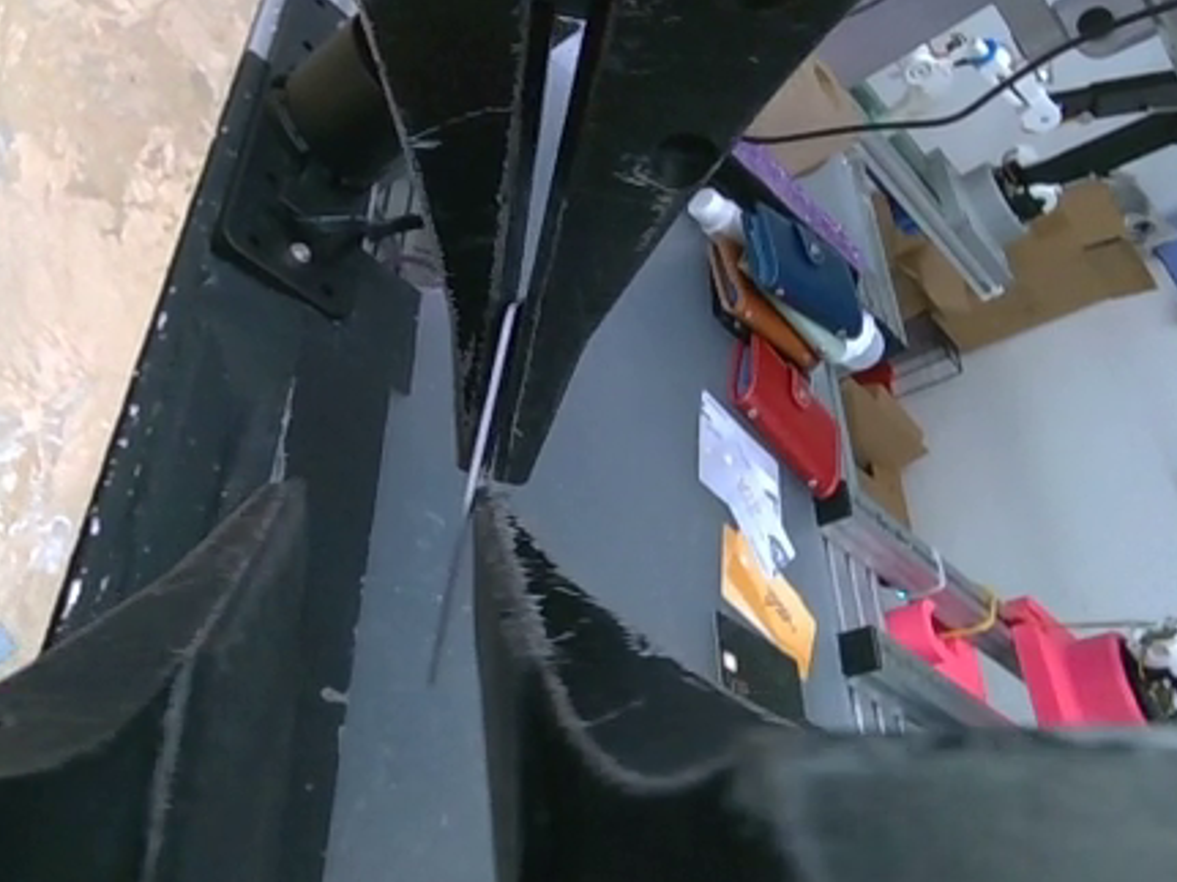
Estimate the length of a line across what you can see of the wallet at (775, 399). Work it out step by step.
Physical size: about 11.8 cm
Endpoints: (736, 353), (840, 476)
Size in pixels = sqrt((840 - 736)^2 + (476 - 353)^2) = 161 px
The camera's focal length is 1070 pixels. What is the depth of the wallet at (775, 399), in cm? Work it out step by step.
Distance = focal length * physical size / size in pixels = 1070 * 11.8 / 161 = 78.4 cm
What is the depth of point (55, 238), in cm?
38.8
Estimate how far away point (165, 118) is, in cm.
45.8
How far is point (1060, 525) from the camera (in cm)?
243.1
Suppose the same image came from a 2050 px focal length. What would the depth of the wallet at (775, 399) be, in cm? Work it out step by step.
Distance = focal length * physical size / size in pixels = 2050 * 11.8 / 161 = 150.2 cm
